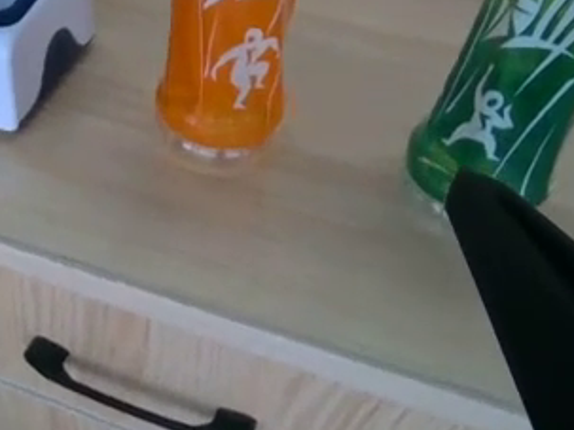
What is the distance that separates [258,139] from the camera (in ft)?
1.065

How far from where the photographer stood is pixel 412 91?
416 mm

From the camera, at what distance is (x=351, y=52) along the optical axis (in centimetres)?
43.9

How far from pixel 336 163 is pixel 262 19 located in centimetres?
10.9

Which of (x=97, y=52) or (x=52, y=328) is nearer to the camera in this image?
(x=52, y=328)

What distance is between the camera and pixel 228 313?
28.0 centimetres

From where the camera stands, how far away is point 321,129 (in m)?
0.378

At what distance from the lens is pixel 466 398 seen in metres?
0.274

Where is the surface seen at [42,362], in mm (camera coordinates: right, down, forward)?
(-134, 82, 325)

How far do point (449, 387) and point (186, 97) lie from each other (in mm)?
177

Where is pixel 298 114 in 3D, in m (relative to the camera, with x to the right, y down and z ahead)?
(0.006, -0.061, 0.385)

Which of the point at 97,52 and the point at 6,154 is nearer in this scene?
the point at 6,154

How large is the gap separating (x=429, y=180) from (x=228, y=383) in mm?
140

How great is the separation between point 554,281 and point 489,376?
198 mm

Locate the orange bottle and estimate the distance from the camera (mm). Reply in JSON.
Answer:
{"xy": [239, 8], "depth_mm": 267}

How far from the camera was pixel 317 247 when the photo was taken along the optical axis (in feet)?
1.037

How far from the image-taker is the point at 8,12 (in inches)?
12.01

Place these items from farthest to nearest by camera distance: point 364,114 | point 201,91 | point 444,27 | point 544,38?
point 444,27, point 364,114, point 201,91, point 544,38
